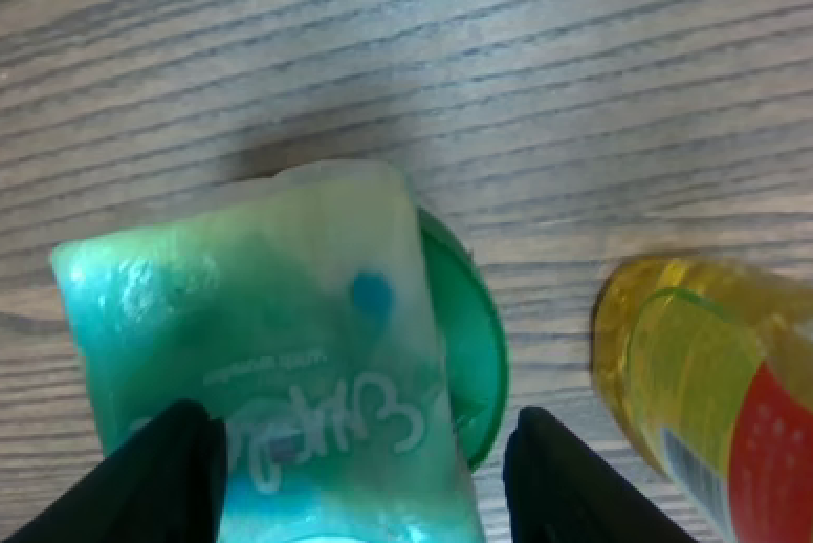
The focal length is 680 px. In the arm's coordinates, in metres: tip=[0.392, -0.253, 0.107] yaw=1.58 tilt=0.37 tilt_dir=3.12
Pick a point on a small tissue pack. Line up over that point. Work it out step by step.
Small tissue pack: pixel (260, 313)
Spot straight below the gripper: (349, 439)
Offset right in the image ~ -0.012 m
Offset up in the image ~ 0.018 m
Image right, in the arm's axes = (cos(yaw), sin(yaw)) = (cos(1.58), sin(1.58)) = (-0.009, 1.000)
Image up, in the arm's axes = (-sin(yaw), cos(yaw)) = (-1.000, -0.009)
Move = offset right * image right + offset up * image up = -0.012 * (-0.009, 1.000) + 0.018 * (-1.000, -0.009) = (-0.018, -0.012) m
New position = tip + move = (0.392, -0.253) + (-0.018, -0.012) = (0.374, -0.265) m
Distance to move = sqrt((-0.018)**2 + (-0.012)**2) = 0.022 m
Lined up to begin with (within 0.02 m)? 0.022 >= 0.02, so no
